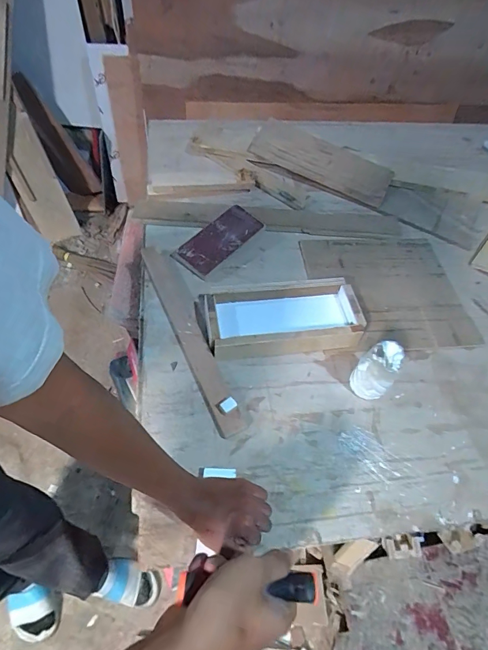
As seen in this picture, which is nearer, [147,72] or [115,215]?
[147,72]

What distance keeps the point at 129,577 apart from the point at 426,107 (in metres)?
1.896

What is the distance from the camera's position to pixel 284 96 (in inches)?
54.35

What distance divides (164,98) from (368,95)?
77.9cm

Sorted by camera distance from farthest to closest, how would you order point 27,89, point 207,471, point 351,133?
point 27,89
point 351,133
point 207,471

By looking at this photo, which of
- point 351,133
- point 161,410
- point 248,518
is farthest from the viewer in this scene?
point 351,133

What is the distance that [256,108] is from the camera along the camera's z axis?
139.8 cm

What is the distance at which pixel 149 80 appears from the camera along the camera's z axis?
1356 mm

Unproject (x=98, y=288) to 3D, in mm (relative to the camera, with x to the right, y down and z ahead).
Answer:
(-625, -155, 1590)

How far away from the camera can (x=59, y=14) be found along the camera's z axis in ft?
4.040

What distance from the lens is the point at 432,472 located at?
57.7 centimetres

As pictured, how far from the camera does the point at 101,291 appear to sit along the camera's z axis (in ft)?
5.208

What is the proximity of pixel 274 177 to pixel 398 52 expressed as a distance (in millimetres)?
784

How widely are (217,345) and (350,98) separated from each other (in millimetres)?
1299

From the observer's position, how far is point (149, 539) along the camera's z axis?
50.4cm

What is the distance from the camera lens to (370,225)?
0.864 metres

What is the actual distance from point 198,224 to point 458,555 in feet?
3.677

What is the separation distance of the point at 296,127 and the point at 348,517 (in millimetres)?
932

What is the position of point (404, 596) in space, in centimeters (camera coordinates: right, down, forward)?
(41.7, 70.5, 95.7)

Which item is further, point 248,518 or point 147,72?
point 147,72

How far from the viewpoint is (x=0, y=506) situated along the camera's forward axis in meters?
0.649

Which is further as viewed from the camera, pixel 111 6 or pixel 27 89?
pixel 27 89

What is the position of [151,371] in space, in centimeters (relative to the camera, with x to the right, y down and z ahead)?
(-16.0, 8.2, 64.1)
